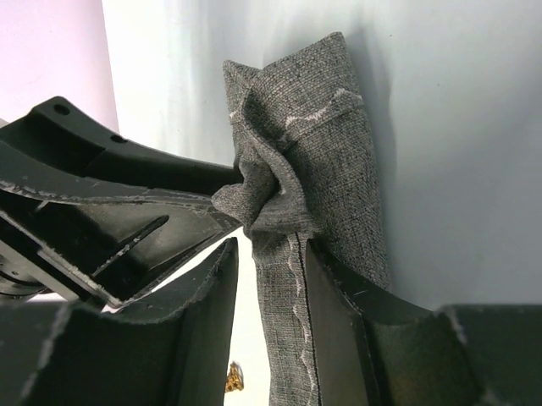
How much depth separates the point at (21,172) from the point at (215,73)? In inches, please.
4.9 in

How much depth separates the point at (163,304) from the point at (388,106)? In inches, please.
2.6 in

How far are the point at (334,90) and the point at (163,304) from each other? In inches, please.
3.7 in

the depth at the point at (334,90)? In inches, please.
4.8 in

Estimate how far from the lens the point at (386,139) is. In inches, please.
5.6 in

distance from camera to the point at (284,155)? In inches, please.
5.6 in

